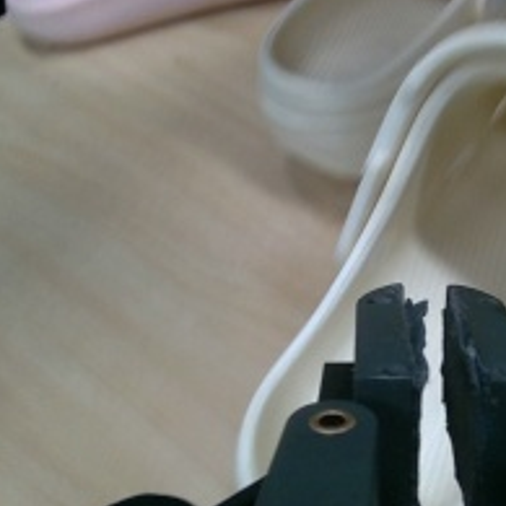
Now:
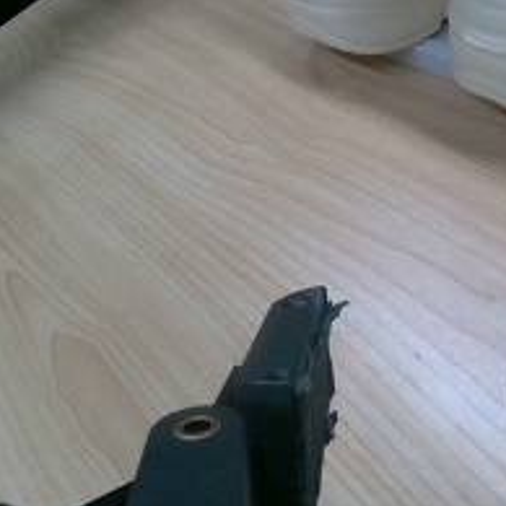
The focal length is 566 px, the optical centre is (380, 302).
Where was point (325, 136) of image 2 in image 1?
[321, 262]
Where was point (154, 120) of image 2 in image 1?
[112, 231]
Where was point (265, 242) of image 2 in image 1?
[272, 393]
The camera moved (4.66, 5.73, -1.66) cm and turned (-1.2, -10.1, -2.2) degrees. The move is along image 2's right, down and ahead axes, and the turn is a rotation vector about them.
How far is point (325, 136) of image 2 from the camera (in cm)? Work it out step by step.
Match in image 1: (321, 262)
Lens distortion: small
With the camera's turn undone = (321, 262) rotated by (1.2, 10.1, 2.2) degrees = (423, 250)
Disparity in y = 250 - 136 = 114 px
Pixels from centre = 250 - 302 = -52 px
Depth = (focal length * move down - pixels from centre * move ahead) / disparity = (566 * 5.73 - (-52) * (-1.66)) / 114 = (3243.18 - 86.32) / 114 = 3156.86 / 114 = 27.7 cm
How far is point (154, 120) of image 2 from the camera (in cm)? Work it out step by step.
Match in image 1: (112, 231)
Lens distortion: small
With the camera's turn undone = (112, 231) rotated by (1.2, 10.1, 2.2) degrees = (228, 216)
Disparity in y = 216 - 120 = 96 px
Pixels from centre = 216 - 302 = -86 px
Depth = (focal length * move down - pixels from centre * move ahead) / disparity = (566 * 5.73 - (-86) * (-1.66)) / 96 = (3243.18 - 142.76) / 96 = 3100.42 / 96 = 32.3 cm
